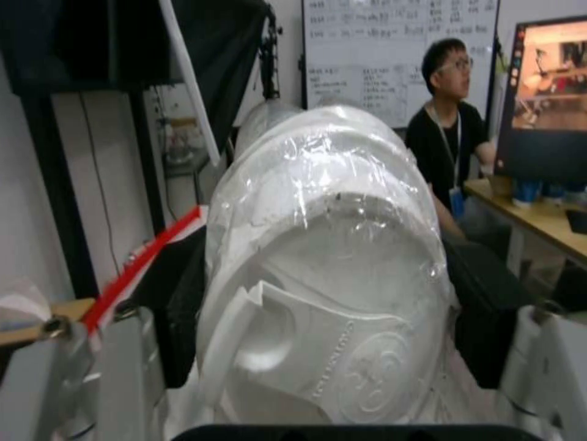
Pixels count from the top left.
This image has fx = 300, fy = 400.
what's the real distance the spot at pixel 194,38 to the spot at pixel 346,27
About 142.2 centimetres.
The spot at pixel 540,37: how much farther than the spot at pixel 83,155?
About 14.2 centimetres.
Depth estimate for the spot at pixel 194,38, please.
About 102.0 centimetres.
